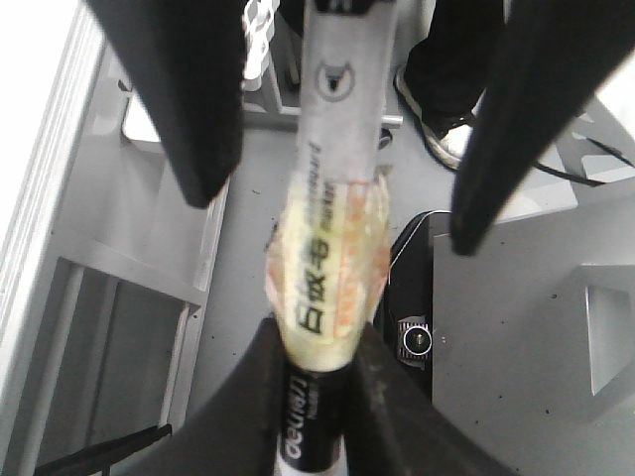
Query: What is the range offset of the spot at pixel (131, 95) behind the spot at pixel (40, 312)? Report lengths in inches. Digits only.
Result: 6.3
Query: What is the range offset of the spot at pixel (567, 396) behind the spot at pixel (490, 122)? Report lengths in inches. Digits only.
Result: 17.1
Query: What is the range offset of the spot at pixel (381, 379) behind the spot at pixel (553, 64)? Report lengths in inches. Digits only.
Result: 1.0
Query: What is the depth value of the spot at pixel (587, 307)? Report lengths in inches. Digits only.
Result: 19.4
Query: Length of the straight line joining the spot at pixel (40, 312) and the spot at pixel (490, 122)? Report lengths in inches. Digits only.
Result: 9.7
Query: How far apart, point to point, are the spot at pixel (131, 95) and the spot at pixel (587, 307)? Report lengths in inches. Digits only.
Result: 18.5
